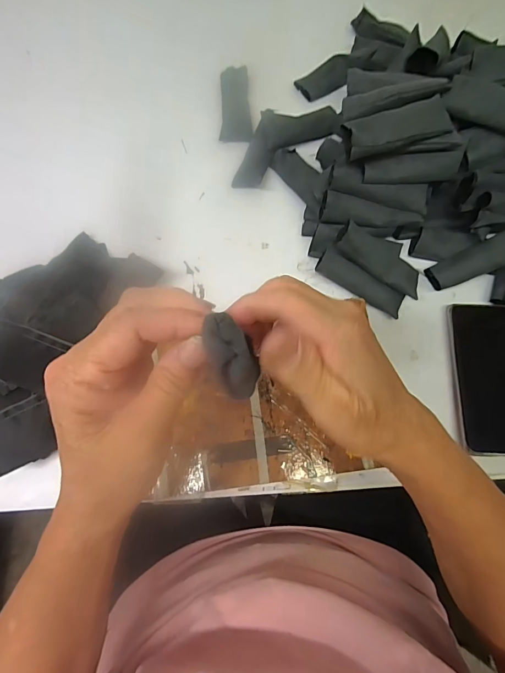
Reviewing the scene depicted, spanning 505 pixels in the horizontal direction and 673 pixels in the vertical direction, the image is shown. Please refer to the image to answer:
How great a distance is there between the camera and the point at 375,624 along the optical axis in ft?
0.76

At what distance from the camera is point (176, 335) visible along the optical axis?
158mm

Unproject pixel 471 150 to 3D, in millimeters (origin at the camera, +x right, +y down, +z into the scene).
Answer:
(219, -187, 357)

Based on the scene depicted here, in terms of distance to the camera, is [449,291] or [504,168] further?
[449,291]

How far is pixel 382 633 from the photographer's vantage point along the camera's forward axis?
226 millimetres

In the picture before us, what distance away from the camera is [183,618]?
0.28 metres

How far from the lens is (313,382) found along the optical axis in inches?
6.25

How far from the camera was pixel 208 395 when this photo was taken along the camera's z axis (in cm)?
36.5

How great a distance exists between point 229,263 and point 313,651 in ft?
1.16

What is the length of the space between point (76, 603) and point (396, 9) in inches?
31.80

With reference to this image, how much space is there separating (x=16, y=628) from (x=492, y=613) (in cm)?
27.3

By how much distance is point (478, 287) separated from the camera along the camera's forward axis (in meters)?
0.42

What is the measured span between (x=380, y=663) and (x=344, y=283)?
314mm

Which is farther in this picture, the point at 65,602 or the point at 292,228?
the point at 292,228

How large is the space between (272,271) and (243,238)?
0.182 ft

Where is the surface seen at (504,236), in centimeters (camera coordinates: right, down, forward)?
(27.4, -10.9, 38.9)

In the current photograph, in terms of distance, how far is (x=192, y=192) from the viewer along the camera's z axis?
44.4 centimetres

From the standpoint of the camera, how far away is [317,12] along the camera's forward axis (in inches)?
21.75

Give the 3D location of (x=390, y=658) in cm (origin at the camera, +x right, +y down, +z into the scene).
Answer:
(8.2, 19.1, 21.1)

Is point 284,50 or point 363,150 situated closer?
point 363,150

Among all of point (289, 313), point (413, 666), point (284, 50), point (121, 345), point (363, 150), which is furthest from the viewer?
point (284, 50)

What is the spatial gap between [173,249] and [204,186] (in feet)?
0.31

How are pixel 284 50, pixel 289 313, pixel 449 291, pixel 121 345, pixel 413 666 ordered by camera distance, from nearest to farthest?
pixel 121 345 < pixel 289 313 < pixel 413 666 < pixel 449 291 < pixel 284 50
